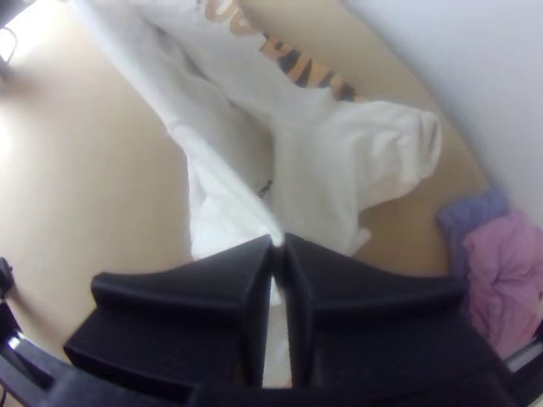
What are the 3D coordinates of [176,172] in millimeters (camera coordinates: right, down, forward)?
(-105, -32, 272)

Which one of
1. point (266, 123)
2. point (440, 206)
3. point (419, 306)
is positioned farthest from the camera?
point (440, 206)

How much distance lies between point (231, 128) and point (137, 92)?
146mm

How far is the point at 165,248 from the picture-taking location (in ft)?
0.837

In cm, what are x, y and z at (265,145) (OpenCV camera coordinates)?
(-0.7, -6.1, 27.3)

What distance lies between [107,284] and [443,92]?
69.8 cm

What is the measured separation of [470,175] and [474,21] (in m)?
0.341

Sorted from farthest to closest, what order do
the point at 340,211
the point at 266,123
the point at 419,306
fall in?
the point at 266,123 > the point at 340,211 > the point at 419,306

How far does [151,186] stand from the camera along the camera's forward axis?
0.866ft

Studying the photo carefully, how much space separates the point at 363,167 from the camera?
24.7 cm

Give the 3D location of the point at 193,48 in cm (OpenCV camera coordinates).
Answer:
(-10.1, -19.2, 27.3)

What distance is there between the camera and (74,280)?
22.4cm

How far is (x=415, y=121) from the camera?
0.838 feet

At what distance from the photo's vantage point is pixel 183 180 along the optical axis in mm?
272

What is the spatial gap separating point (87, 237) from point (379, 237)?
1.134ft

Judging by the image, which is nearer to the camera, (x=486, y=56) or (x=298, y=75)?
(x=298, y=75)

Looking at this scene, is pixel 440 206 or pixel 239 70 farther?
pixel 440 206

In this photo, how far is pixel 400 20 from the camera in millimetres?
458

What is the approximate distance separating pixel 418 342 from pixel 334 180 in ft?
0.688

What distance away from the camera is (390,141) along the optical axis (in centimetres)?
25.7

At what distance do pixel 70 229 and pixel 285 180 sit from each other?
0.833ft

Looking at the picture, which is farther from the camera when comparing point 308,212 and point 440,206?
point 440,206

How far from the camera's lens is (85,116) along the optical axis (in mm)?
261
